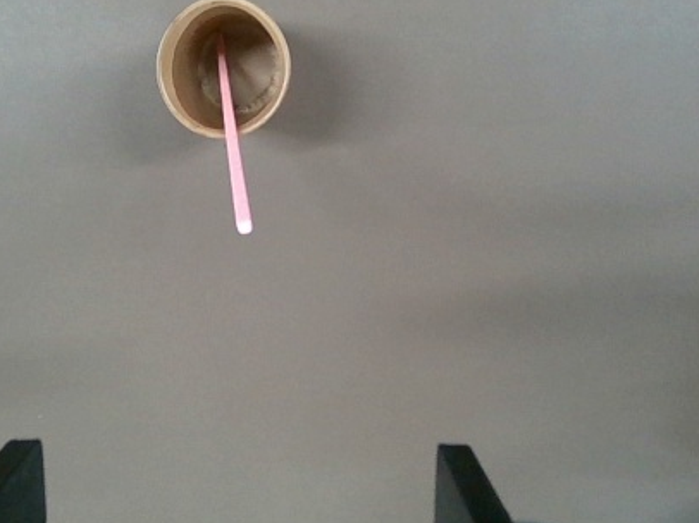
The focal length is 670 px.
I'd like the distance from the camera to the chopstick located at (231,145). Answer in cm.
around 37.4 cm
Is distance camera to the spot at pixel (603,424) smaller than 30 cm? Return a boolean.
false
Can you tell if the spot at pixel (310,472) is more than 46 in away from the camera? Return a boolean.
false
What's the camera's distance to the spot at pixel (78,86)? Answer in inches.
around 19.7 in
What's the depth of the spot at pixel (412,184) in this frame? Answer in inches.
around 21.2 in
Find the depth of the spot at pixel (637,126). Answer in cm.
around 54.0 cm
